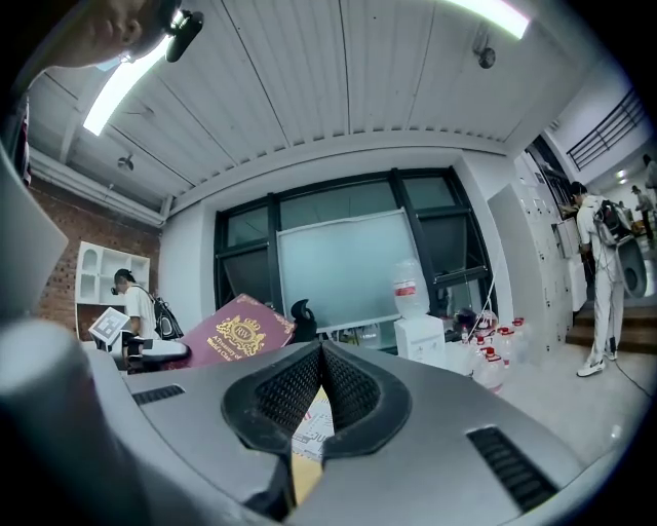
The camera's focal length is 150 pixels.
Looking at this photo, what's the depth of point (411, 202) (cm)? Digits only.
163
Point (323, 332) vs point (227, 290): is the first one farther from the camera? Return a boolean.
False
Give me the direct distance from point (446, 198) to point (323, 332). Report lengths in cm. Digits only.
239
